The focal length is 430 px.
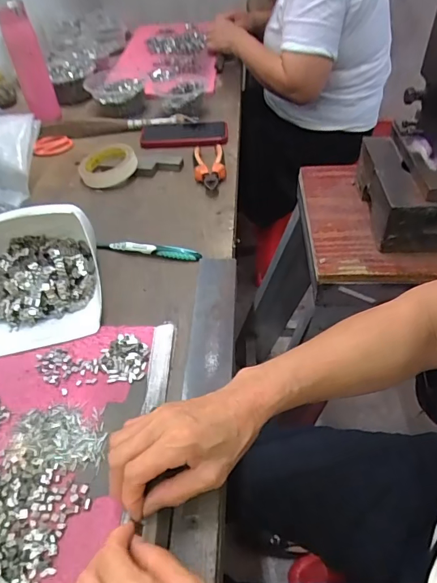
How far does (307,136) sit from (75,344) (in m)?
0.909

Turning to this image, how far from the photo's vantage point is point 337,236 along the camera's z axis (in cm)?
65.1

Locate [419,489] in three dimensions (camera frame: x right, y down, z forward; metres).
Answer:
(0.211, 0.208, 0.451)

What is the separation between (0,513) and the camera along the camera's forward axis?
35.0cm

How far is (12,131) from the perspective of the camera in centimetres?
70.4

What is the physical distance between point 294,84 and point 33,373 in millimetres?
876

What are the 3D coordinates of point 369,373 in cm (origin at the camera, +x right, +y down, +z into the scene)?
(13.8, 7.5, 39.1)

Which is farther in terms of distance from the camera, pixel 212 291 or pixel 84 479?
pixel 212 291

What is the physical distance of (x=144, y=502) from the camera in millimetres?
325

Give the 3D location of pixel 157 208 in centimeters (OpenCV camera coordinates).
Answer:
(-9.8, -13.2, 68.2)

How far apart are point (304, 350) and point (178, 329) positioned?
16.0cm

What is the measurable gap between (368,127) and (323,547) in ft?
3.399

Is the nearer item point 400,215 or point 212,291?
point 212,291

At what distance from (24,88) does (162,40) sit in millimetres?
565

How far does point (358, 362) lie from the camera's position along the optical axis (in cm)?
38.6

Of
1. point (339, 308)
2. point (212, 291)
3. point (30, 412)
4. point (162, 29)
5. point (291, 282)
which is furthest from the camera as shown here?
point (162, 29)

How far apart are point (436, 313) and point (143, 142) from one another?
61.5 centimetres

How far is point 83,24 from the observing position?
4.467 feet

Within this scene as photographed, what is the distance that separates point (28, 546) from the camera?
0.331 meters

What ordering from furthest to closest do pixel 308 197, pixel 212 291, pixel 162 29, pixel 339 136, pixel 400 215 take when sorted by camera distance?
pixel 162 29 > pixel 339 136 > pixel 308 197 > pixel 400 215 > pixel 212 291

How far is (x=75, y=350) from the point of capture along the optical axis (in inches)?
18.49

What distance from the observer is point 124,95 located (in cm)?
91.3
